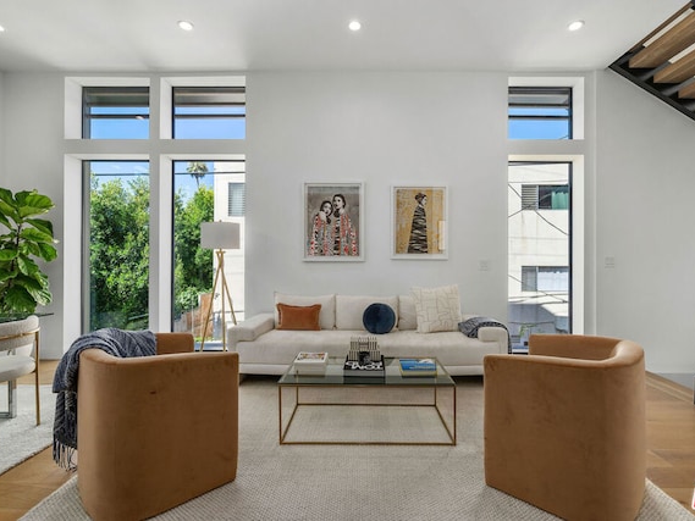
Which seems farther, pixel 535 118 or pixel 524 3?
pixel 535 118

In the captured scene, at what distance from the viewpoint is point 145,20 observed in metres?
3.68

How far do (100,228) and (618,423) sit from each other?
560 centimetres

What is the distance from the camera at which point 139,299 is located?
16.4 feet

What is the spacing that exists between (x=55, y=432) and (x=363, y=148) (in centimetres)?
375

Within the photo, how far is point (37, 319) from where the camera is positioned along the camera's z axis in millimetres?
2766

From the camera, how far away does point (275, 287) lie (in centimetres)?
466

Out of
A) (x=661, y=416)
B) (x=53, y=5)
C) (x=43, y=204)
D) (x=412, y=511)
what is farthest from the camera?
(x=43, y=204)

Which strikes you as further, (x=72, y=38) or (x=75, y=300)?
(x=75, y=300)

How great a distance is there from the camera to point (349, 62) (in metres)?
4.38

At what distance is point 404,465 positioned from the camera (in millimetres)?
2232

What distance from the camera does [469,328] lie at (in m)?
3.76

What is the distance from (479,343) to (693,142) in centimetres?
350

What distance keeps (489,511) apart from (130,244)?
491cm

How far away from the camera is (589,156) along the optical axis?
4461 mm

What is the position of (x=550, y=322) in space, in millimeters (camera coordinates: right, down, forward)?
(2548, 781, 4818)

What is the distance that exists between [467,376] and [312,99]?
353cm

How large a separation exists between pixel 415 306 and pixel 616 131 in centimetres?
310

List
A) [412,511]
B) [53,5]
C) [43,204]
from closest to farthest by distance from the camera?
[412,511]
[53,5]
[43,204]

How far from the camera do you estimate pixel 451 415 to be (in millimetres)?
2932

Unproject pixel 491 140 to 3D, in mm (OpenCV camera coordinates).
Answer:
(1689, -1399, 4511)

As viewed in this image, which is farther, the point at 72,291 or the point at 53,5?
the point at 72,291

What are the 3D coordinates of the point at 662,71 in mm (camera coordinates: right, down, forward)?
(3377, -2027, 4070)
